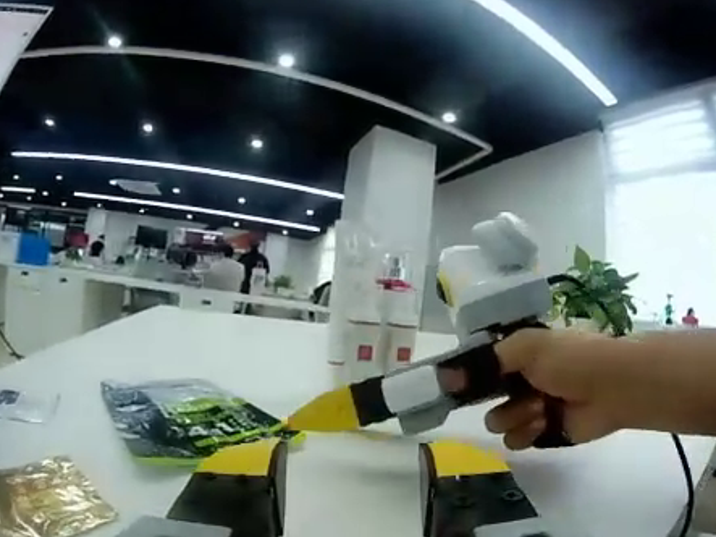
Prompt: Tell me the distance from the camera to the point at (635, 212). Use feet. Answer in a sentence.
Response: It's about 5.9 feet away.

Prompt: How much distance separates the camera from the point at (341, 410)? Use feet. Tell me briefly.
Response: Looks like 0.6 feet.

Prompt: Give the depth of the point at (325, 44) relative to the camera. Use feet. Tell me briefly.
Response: 7.2 feet from the camera.

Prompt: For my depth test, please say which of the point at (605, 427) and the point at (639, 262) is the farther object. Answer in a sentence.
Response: The point at (639, 262) lies farther out.

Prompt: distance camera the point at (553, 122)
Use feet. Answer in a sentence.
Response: Its depth is about 8.2 feet.

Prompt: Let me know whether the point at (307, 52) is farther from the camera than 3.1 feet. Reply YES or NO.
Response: YES

